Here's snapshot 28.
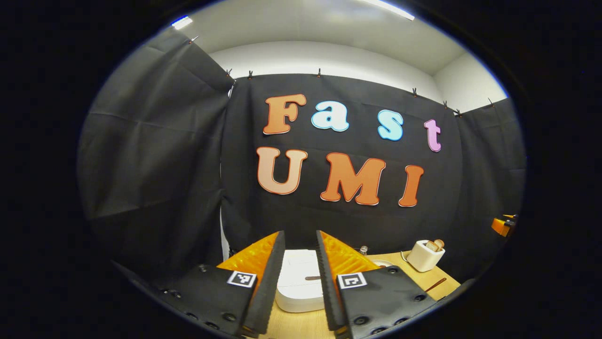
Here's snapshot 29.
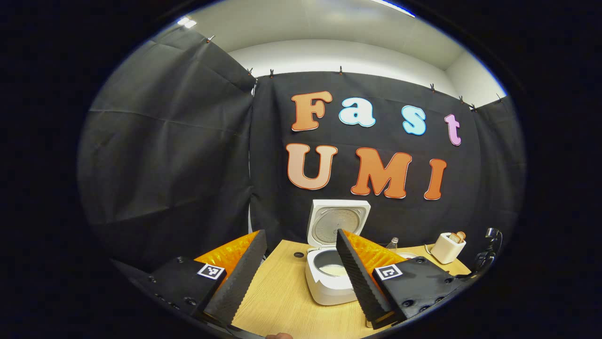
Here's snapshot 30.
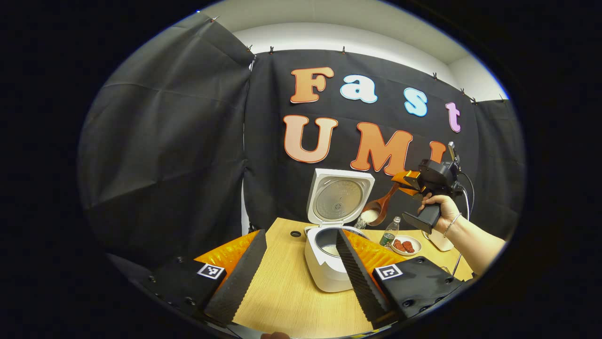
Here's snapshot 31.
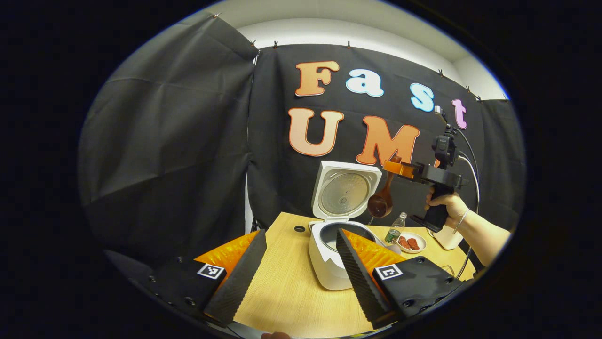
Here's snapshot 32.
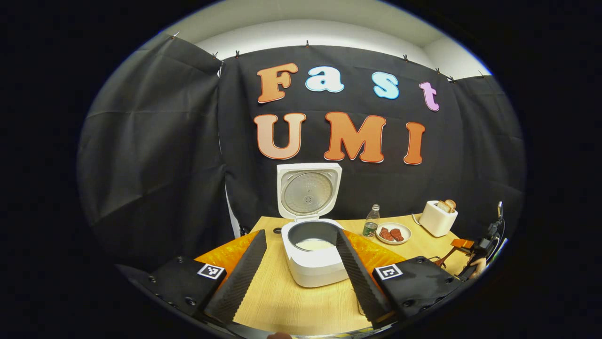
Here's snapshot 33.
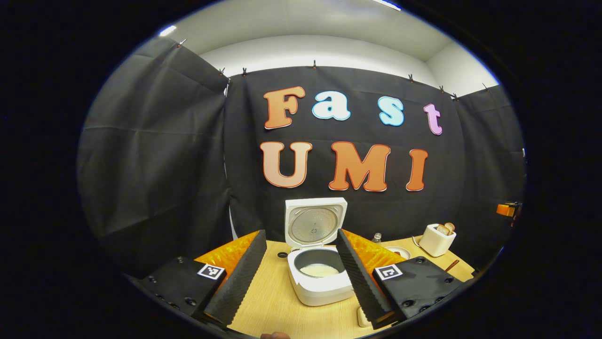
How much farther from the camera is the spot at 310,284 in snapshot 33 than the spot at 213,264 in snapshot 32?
9.1 inches
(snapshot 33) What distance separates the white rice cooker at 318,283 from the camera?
~11.9 inches
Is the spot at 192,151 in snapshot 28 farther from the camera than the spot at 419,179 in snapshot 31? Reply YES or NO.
YES
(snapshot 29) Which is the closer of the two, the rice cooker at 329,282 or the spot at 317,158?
the rice cooker at 329,282
